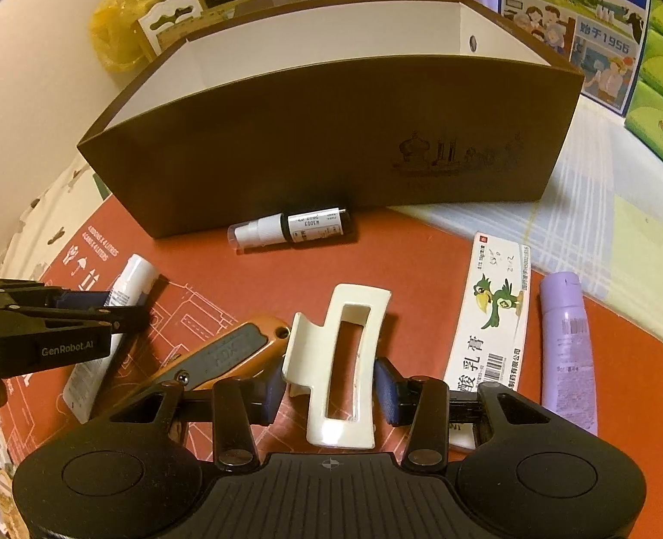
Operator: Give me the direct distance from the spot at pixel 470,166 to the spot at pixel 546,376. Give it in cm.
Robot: Between the spot at pixel 470,166 and the spot at pixel 546,376, the distance is 14.1 centimeters.
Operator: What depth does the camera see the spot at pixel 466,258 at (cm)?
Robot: The spot at pixel 466,258 has a depth from the camera of 20.5 centimeters.
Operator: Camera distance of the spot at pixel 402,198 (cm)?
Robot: The spot at pixel 402,198 lies at roughly 22.6 centimeters from the camera.
